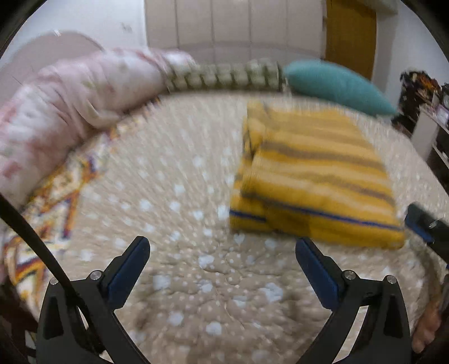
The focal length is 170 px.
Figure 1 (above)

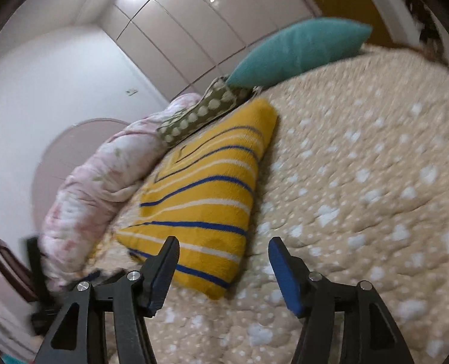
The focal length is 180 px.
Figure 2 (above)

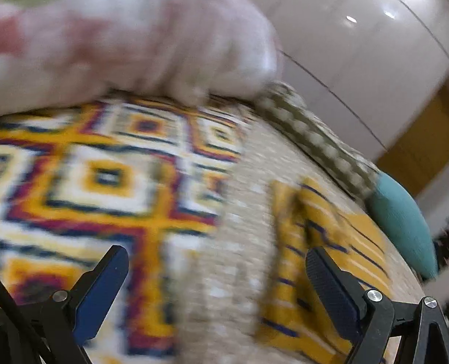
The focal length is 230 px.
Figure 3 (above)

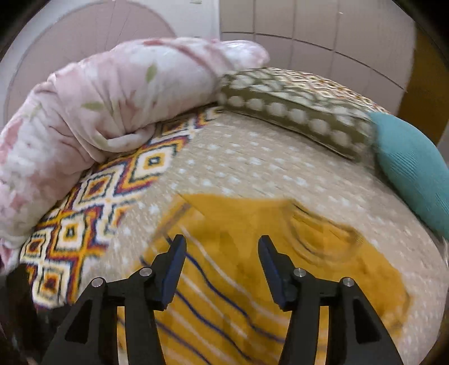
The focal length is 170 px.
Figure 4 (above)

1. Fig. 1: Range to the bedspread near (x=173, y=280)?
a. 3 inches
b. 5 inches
b. 5 inches
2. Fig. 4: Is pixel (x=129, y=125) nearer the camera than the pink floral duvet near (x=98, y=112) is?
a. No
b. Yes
a. No
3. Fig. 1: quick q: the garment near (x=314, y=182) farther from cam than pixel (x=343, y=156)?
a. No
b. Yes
a. No
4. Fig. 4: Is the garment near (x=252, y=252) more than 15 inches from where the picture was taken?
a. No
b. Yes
a. No
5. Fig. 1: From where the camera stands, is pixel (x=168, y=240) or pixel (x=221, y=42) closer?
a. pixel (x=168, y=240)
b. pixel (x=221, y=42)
a. pixel (x=168, y=240)
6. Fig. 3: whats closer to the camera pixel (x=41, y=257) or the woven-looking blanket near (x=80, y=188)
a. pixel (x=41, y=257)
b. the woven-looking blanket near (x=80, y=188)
a. pixel (x=41, y=257)
